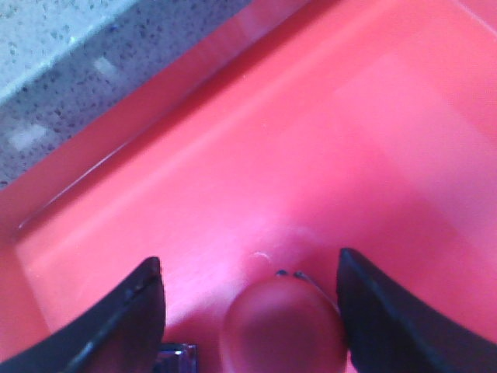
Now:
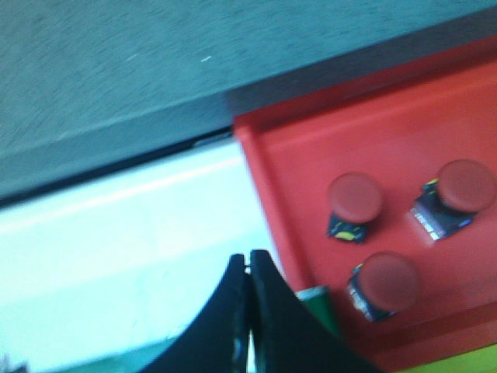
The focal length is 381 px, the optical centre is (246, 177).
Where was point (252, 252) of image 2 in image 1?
moved
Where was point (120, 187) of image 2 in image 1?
out of view
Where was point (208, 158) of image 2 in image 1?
out of view
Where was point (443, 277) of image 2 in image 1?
out of view
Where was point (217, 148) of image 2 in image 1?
out of view
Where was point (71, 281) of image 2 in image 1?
out of view
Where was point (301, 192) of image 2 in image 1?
hidden
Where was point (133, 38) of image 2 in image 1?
out of view
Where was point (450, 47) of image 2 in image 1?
[225, 14]
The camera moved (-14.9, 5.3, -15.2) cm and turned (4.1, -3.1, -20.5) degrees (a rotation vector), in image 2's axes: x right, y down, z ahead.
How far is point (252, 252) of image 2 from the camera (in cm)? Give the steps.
Same point in image 1: it moved, so can't triangulate
Estimated depth ≈ 11.5 cm
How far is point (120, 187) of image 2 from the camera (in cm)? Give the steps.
Same point in image 1: out of view, so can't triangulate
Estimated depth ≈ 38.7 cm
